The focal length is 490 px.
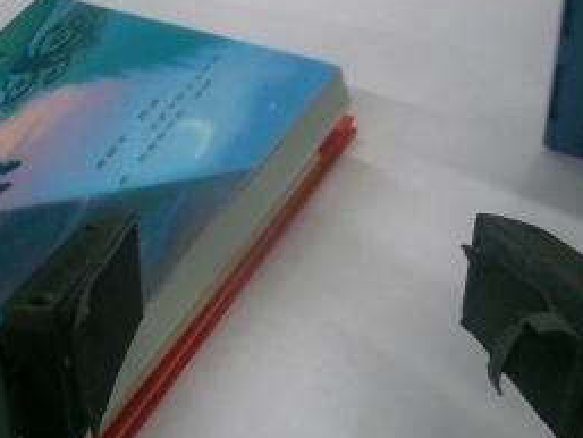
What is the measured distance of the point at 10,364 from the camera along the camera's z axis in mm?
64

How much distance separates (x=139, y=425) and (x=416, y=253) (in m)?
0.119

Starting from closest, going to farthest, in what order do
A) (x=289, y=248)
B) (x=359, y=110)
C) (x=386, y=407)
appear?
(x=386, y=407) < (x=289, y=248) < (x=359, y=110)

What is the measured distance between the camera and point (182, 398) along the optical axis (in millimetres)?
182

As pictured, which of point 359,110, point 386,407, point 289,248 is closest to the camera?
point 386,407

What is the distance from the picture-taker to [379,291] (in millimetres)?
179

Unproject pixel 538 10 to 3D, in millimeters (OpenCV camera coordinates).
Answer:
(110, -93, 224)

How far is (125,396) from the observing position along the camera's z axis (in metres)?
0.168

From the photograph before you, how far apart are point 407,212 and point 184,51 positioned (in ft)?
0.386

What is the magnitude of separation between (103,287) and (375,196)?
0.140 metres

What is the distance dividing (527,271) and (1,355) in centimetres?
8.0

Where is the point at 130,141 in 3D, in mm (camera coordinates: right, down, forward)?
(-65, -31, 195)

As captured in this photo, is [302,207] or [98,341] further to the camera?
[302,207]

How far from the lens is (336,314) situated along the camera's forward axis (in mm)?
180

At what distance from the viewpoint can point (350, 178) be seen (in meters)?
0.208

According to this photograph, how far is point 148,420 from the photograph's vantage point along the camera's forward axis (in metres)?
0.181

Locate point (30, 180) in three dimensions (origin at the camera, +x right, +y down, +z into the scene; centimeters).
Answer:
(-11.3, -1.7, 20.5)

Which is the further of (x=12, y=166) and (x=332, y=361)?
(x=12, y=166)

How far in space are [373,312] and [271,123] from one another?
75 mm

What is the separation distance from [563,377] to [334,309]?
0.110 m

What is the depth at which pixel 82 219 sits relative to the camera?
18.2cm

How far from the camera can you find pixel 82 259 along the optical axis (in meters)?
0.076

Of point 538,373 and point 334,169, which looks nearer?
point 538,373
